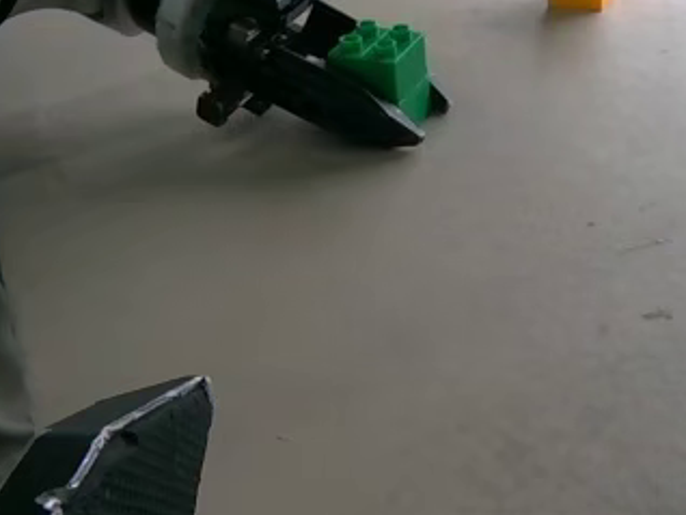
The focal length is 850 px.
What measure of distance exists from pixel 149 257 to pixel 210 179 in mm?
50

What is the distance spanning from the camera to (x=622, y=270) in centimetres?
26.7

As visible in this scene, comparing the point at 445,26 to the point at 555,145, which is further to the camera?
the point at 445,26

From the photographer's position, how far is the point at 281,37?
1.209 ft

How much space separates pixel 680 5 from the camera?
431 millimetres

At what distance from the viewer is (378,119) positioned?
357mm

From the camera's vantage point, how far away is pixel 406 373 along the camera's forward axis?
0.25 meters

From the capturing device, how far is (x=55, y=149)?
0.41 meters

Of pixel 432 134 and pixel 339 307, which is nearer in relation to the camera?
pixel 339 307

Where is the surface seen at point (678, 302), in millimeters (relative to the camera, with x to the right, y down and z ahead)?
(102, 14, 251)

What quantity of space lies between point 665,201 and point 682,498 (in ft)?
0.43

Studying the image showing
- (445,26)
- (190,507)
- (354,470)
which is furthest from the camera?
(445,26)

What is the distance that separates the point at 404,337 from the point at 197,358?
0.07 metres

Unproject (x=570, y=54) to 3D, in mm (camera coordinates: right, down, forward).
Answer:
(109, -97, 405)

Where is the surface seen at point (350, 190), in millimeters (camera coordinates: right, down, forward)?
(4, -26, 339)

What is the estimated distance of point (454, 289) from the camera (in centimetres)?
27.5

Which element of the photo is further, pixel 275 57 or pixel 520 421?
pixel 275 57

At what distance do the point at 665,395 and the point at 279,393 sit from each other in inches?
4.32

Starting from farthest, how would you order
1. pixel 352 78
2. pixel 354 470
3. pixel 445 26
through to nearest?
1. pixel 445 26
2. pixel 352 78
3. pixel 354 470

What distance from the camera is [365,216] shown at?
0.32 metres

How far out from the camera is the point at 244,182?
0.36 metres

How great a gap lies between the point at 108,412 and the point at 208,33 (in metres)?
0.30

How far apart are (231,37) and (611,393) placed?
0.22 metres
